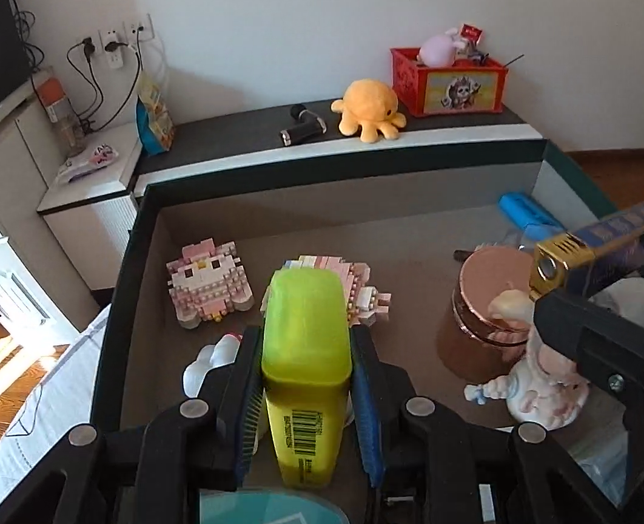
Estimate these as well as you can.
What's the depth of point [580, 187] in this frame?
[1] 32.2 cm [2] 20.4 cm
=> 2
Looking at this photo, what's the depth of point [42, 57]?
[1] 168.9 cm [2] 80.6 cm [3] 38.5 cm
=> 2
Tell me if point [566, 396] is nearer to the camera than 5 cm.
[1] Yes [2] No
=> 2
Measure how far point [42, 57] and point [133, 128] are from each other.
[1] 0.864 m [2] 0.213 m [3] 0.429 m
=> 3
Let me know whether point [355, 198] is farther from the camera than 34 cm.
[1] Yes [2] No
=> 2
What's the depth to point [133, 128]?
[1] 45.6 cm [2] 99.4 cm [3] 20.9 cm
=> 2
